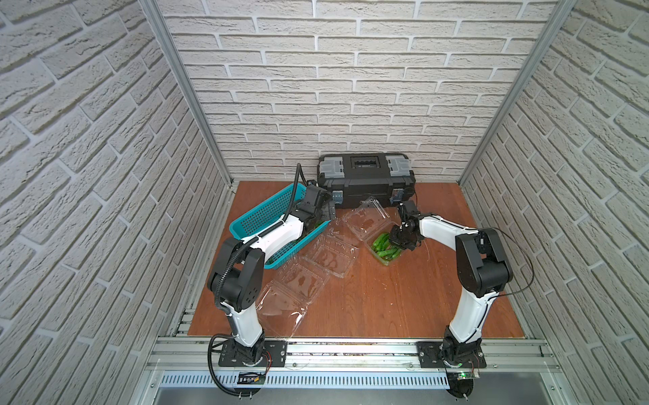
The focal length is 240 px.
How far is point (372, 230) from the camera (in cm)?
100.5
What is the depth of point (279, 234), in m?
0.58
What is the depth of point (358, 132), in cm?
106.8
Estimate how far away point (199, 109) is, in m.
0.95
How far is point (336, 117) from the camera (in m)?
1.01
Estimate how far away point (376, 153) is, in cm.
115.1
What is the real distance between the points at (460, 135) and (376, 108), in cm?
40.4
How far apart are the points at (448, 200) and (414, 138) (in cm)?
34.6
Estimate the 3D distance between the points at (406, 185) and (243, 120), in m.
0.73
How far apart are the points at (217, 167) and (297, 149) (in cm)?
39.6
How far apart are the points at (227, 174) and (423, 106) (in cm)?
94.5
